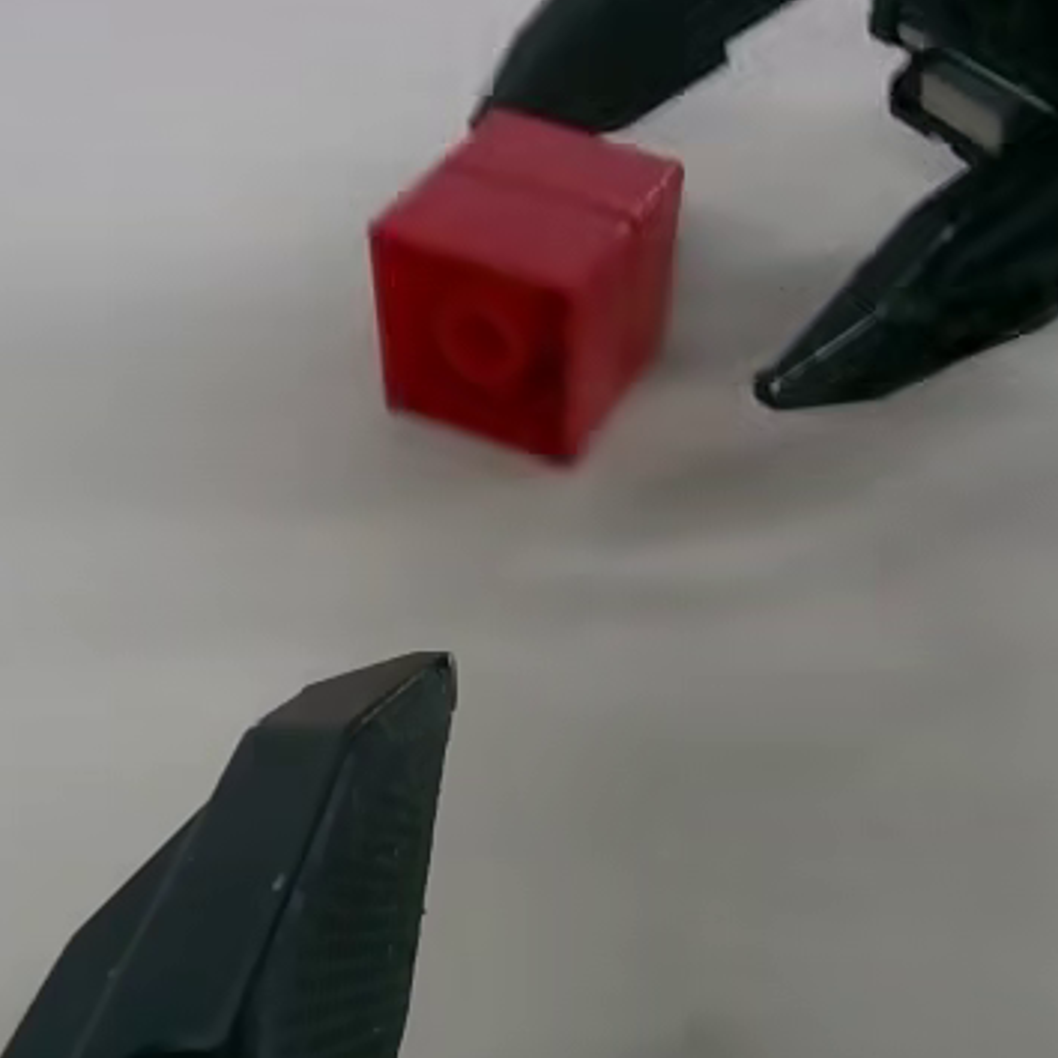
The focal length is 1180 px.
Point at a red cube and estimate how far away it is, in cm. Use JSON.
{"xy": [521, 270], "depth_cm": 16.8}
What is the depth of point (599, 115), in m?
0.215
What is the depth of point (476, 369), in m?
0.181
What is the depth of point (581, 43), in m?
0.210
